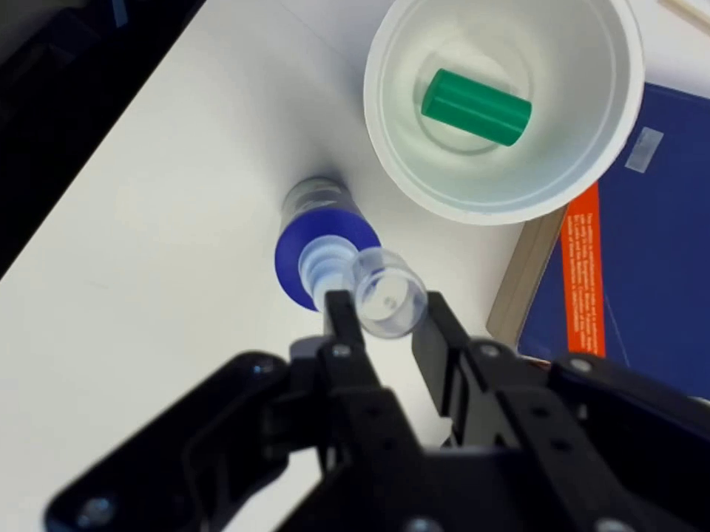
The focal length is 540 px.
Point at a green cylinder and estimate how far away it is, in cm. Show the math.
Pixel: (475, 107)
Edges: (426, 89), (525, 127)
Size in the image = √((525 - 426)² + (127 - 89)²) = 106 px
Actual size ≈ 6.6 cm
Distance from the camera = focal length · actual size / size in the image = 540 · 6.6 / 106 = 33.6 cm
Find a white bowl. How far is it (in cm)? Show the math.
Pixel: (379, 119)
Edges: (364, 113), (637, 113)
Size in the image = 637 - 364 = 273 px
Actual size ≈ 15.7 cm
Distance from the camera = focal length · actual size / size in the image = 540 · 15.7 / 273 = 31.1 cm
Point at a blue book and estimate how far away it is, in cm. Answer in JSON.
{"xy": [678, 259], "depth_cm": 34.7}
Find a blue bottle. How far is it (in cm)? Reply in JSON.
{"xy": [290, 259], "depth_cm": 26.0}
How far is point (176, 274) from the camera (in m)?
0.401
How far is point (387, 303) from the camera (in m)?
0.170
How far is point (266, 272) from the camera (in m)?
0.401
